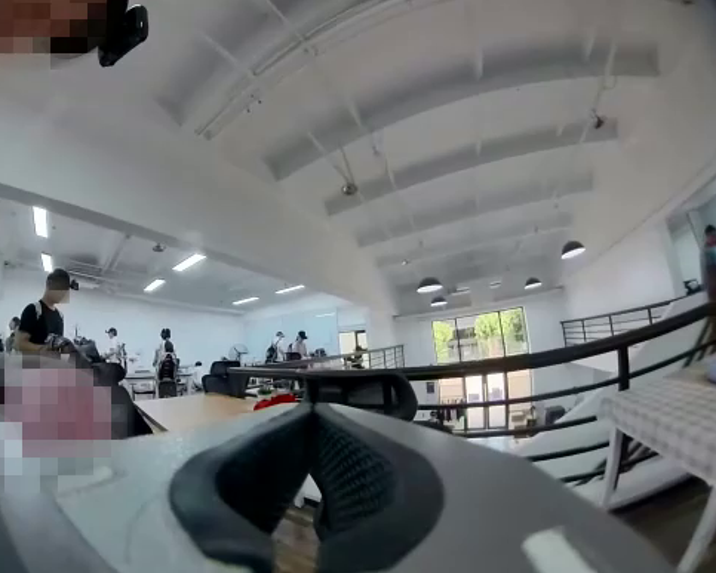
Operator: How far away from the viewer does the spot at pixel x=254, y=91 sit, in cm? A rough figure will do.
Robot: Looks like 159 centimetres.
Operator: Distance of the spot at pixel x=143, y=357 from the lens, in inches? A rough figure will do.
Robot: It's 170 inches away.
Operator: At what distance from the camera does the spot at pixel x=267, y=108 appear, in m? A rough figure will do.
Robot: About 2.01 metres from the camera.
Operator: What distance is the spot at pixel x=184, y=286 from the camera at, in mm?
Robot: Looks like 5492 millimetres.
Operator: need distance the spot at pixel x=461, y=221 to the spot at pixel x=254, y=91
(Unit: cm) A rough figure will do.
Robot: Straight line: 476 centimetres.
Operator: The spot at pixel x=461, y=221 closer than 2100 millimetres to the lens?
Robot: no
